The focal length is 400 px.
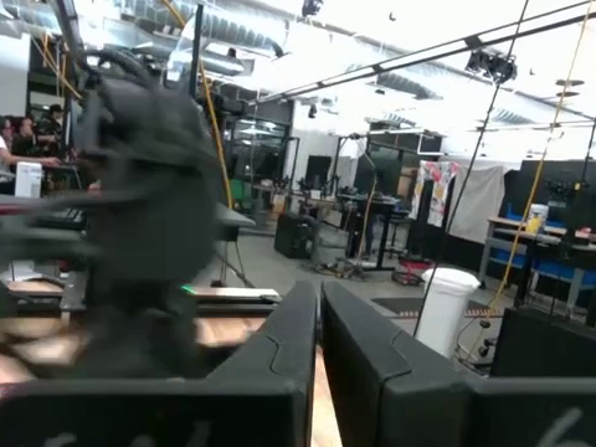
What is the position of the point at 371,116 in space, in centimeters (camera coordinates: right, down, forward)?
(95.8, -140.3, 531.1)

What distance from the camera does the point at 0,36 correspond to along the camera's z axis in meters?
4.368

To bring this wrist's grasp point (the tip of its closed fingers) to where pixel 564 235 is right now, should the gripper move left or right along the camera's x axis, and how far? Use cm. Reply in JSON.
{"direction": "right", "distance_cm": 163.5}

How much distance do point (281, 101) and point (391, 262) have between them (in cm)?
256.1

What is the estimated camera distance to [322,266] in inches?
179.58

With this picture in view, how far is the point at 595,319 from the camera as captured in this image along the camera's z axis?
8.142ft

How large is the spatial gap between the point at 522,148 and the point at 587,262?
9.784 ft

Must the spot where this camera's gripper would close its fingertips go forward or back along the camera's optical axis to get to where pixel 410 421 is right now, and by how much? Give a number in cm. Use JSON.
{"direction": "back", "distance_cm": 5.7}

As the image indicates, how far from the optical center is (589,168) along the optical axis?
8.336 ft

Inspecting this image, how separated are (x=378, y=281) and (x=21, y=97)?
461.9 centimetres

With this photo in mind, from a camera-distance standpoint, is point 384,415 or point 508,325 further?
point 508,325

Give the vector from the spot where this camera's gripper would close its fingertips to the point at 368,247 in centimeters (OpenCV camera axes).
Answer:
(80.1, 26.2, 461.1)

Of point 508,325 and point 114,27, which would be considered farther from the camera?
point 114,27

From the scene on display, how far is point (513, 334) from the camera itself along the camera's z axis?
223.5cm

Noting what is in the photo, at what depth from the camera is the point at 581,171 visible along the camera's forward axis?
8.291 feet

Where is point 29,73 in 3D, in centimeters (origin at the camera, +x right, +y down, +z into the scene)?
(-318.0, -176.9, 460.9)

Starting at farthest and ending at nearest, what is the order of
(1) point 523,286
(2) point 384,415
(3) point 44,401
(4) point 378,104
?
1. (4) point 378,104
2. (1) point 523,286
3. (2) point 384,415
4. (3) point 44,401

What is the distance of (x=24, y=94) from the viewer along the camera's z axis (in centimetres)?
459.6

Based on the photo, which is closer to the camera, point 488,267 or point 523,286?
point 523,286

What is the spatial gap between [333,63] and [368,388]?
5224 millimetres

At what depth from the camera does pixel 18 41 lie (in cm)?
449.6

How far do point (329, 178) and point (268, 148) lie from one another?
93.1 centimetres

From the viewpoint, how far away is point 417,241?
189.89 inches

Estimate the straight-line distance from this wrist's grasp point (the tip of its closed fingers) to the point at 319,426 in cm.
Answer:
44.3

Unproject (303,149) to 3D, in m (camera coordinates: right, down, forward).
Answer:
(0.067, -0.995, 5.451)

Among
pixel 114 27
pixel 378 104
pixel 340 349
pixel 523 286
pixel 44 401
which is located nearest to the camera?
pixel 44 401

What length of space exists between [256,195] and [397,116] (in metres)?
2.125
